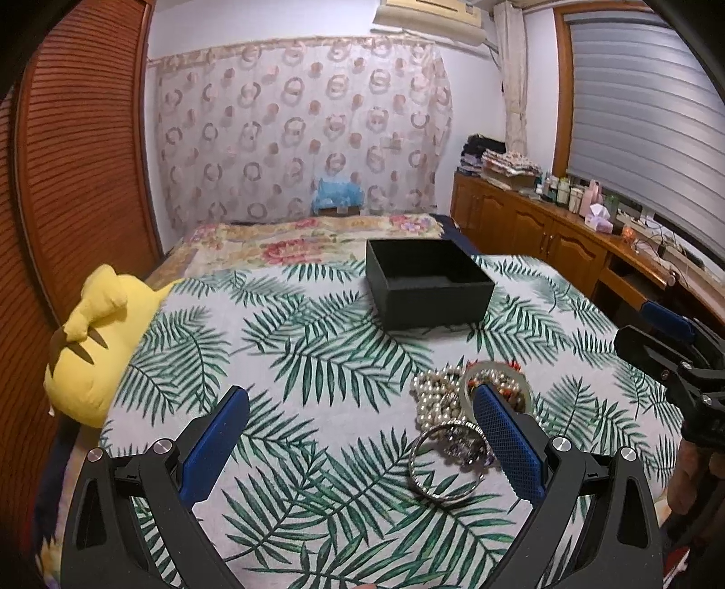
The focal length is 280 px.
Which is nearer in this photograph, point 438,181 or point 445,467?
point 445,467

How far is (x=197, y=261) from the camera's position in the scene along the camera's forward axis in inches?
39.34

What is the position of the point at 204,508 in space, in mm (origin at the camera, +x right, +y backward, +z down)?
(-114, -138, 145)

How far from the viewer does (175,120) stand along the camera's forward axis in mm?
1376

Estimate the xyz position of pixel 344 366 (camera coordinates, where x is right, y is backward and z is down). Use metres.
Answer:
(-0.017, -0.265, 0.056)

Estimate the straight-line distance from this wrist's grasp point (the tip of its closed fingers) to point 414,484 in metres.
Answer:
0.105

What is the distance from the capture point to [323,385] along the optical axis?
0.245 meters

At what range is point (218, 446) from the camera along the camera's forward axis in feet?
0.250

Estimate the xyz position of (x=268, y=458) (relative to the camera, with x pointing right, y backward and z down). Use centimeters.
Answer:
(-7.2, -18.2, 11.4)

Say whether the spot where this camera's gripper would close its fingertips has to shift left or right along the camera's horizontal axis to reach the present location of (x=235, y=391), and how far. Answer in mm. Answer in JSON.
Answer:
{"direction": "left", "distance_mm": 49}

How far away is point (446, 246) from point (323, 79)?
1967 millimetres

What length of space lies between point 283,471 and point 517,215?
5.861 ft

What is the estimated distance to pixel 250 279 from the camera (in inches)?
15.40

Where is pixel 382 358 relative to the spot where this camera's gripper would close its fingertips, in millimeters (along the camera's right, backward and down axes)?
(20, -145, 15)

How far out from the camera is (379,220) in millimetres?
1474

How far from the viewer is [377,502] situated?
0.160 m

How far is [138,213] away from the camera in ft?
2.886

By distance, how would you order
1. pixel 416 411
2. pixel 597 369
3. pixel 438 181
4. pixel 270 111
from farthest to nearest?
pixel 438 181 > pixel 270 111 > pixel 597 369 > pixel 416 411

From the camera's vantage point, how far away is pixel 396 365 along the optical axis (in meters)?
0.268

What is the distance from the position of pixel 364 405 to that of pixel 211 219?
2.219 metres

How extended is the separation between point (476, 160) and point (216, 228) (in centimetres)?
189.8

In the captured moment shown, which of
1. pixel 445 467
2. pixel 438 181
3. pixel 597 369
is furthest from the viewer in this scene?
pixel 438 181

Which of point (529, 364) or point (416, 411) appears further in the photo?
point (529, 364)

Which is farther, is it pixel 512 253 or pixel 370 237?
pixel 512 253

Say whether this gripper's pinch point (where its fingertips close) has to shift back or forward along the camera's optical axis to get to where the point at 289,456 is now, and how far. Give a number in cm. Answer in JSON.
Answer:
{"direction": "forward", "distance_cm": 5.6}

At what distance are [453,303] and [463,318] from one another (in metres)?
0.031

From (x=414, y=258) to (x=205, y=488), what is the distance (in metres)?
0.373
